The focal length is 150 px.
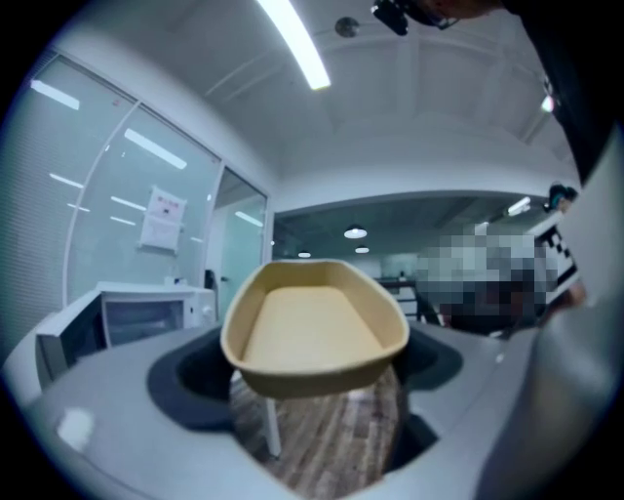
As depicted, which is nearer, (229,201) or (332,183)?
(229,201)

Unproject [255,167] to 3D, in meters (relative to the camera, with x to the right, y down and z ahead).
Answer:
(-0.843, -1.224, 1.912)

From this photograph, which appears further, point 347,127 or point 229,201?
point 347,127

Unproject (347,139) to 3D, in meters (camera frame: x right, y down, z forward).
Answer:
(0.565, -1.853, 2.066)

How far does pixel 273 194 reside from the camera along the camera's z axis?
7.572 ft

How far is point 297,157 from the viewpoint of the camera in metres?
2.381

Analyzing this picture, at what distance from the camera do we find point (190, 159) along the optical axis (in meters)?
1.021

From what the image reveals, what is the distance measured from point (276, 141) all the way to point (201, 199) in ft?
6.410

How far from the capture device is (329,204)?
2018 millimetres

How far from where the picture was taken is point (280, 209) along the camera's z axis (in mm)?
2282

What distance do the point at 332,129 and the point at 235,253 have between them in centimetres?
253.5

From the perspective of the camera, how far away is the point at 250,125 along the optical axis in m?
1.704

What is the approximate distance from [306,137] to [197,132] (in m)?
1.855

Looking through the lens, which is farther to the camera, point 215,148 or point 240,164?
point 240,164

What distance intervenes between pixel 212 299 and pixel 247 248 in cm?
153.5

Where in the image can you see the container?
(314, 327)

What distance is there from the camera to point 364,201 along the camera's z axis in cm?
188.0

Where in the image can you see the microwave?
(147,313)

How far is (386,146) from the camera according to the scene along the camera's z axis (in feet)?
5.909
